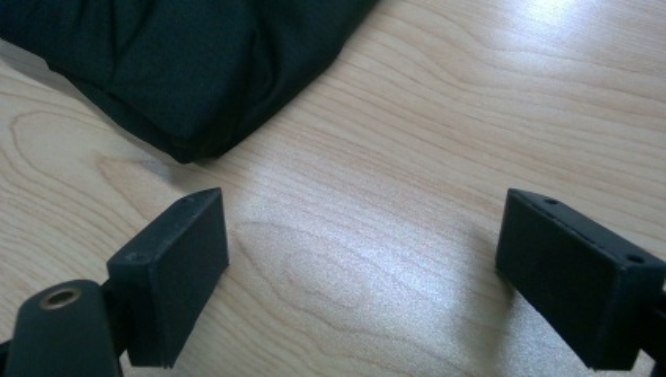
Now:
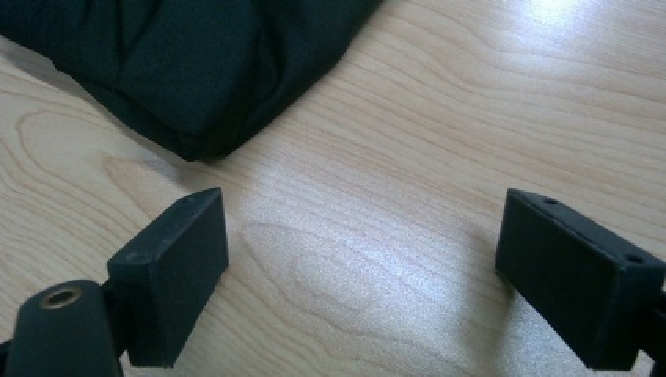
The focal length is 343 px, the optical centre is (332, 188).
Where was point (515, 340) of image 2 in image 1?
[508, 336]
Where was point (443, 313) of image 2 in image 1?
[436, 310]
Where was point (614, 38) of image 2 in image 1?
[607, 35]
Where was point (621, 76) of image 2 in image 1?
[613, 73]
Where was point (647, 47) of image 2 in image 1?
[640, 45]
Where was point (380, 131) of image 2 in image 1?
[374, 129]
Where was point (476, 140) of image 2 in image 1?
[469, 138]
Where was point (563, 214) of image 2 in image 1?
on the gripper
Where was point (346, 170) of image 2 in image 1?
[339, 168]
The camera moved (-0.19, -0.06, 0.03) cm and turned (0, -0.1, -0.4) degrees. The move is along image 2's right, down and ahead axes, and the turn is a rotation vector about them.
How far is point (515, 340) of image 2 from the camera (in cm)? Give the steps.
Match in image 1: (508, 336)
Lens distortion: small
Corrected for the turn = (508, 336) rotated by (0, 0.1, 0.4) degrees = (508, 337)
Parallax in x = 508 - 515 = -7 px, too small to triangulate
Estimated depth: about 9.3 cm
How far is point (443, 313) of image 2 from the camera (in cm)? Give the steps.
Match in image 1: (436, 310)
Lens distortion: small
Corrected for the turn = (436, 310) rotated by (0, 0.1, 0.4) degrees = (436, 311)
Parallax in x = 436 - 443 = -7 px, too small to triangulate
Estimated depth: about 9.7 cm
